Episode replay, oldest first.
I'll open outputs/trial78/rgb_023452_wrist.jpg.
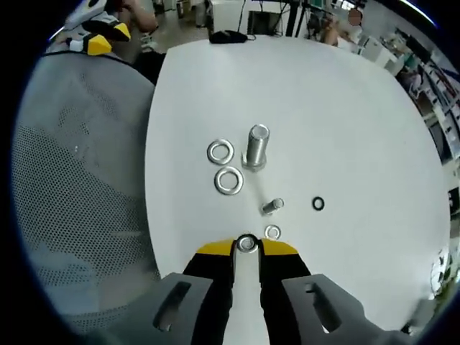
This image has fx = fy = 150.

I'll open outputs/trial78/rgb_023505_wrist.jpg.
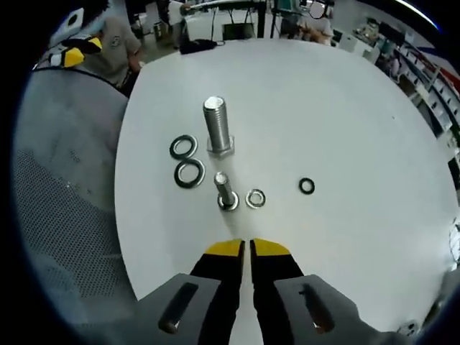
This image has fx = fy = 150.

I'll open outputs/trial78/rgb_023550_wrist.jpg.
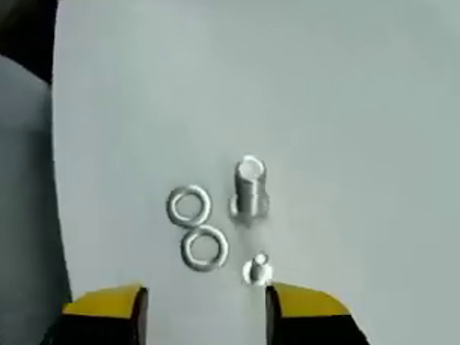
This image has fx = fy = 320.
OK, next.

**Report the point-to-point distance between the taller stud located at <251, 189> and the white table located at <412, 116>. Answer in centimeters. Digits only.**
20.7

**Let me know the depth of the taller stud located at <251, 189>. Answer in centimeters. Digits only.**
19.8

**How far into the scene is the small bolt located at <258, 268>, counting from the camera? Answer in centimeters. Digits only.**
23.0

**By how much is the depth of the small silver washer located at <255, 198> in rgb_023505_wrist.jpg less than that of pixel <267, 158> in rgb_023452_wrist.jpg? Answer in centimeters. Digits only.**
5.3

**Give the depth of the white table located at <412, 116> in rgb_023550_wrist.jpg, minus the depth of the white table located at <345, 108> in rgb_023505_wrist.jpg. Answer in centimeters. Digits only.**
7.1

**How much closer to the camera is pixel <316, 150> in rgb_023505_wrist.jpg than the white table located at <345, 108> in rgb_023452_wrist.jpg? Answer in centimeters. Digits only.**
6.9

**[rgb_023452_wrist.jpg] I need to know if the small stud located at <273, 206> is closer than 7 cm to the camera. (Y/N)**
N

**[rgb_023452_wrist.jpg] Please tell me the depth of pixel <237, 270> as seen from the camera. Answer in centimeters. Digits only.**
15.5

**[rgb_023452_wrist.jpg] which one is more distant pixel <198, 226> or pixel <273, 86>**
pixel <273, 86>

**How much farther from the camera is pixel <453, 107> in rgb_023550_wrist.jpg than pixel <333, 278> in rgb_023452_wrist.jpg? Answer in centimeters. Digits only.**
14.5

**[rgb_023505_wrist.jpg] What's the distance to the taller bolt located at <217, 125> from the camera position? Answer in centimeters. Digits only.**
12.7

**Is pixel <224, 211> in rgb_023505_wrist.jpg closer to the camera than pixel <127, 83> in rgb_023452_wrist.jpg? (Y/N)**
Y

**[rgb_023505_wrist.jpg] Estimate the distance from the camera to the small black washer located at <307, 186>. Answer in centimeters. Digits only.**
15.3

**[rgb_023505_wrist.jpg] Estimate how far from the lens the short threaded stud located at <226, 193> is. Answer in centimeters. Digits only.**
10.7

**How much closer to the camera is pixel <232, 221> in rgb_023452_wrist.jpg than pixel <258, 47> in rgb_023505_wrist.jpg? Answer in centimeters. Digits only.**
16.4

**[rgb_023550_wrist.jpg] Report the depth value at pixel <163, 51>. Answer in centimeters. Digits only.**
34.6

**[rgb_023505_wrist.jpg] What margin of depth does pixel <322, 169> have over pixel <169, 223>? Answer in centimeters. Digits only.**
2.3

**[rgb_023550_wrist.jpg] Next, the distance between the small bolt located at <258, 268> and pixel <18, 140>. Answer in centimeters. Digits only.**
26.5

